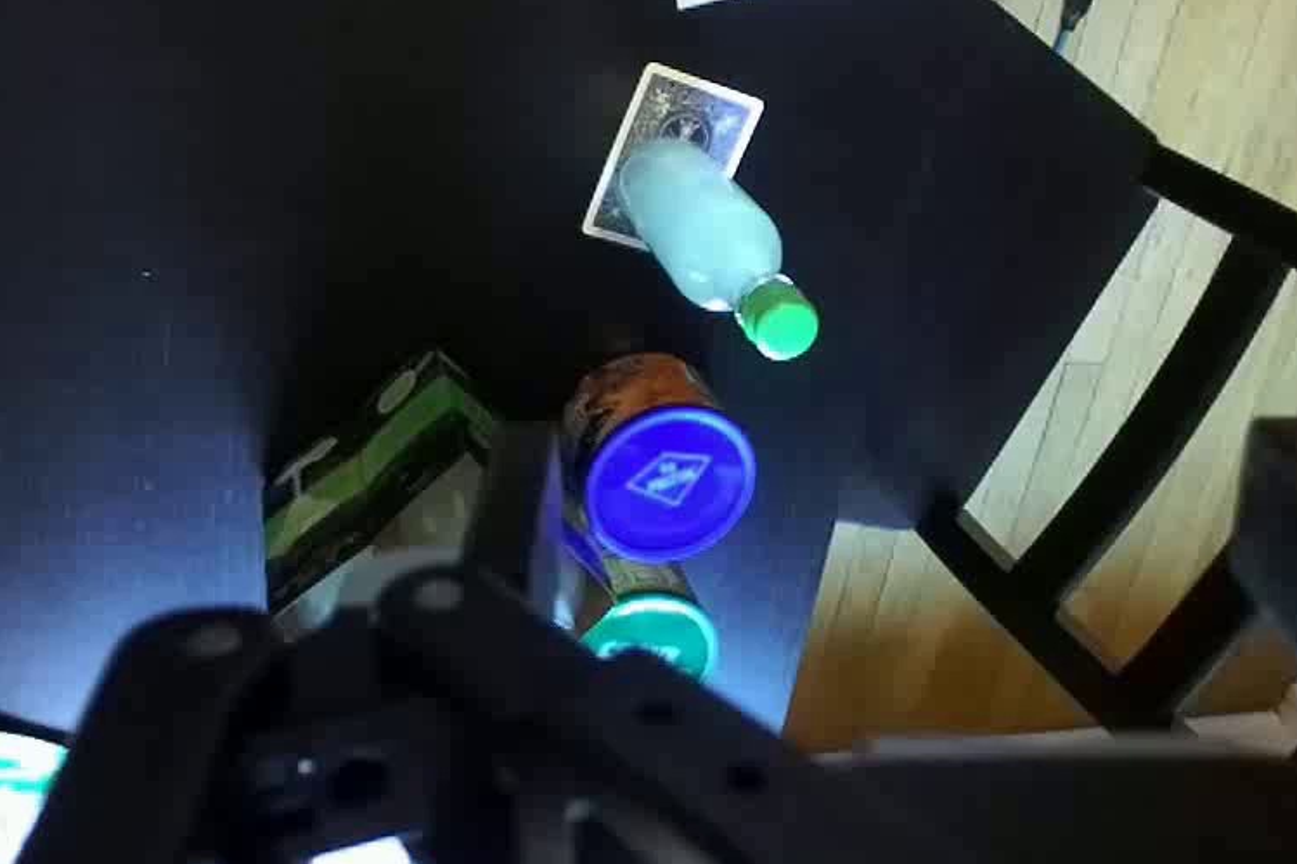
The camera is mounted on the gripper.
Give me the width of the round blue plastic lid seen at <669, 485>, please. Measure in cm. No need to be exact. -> approximately 9 cm
